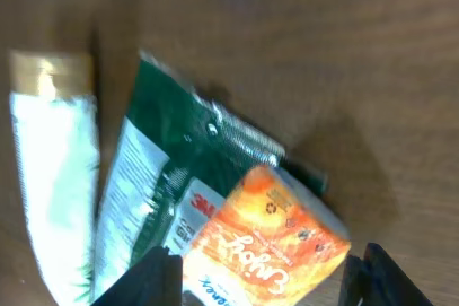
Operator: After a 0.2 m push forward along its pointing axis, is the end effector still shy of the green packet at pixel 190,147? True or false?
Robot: false
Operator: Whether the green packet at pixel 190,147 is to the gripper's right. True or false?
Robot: false
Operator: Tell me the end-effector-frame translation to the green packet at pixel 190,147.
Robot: 0.030 m to the left / 0.023 m down / 0.117 m forward
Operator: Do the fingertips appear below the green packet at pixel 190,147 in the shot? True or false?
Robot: true
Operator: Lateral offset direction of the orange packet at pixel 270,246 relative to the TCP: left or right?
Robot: right
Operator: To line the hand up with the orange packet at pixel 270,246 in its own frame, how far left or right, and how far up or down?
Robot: 0.012 m to the right / 0.037 m down
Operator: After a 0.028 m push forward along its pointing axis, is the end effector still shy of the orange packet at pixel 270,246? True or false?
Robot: true
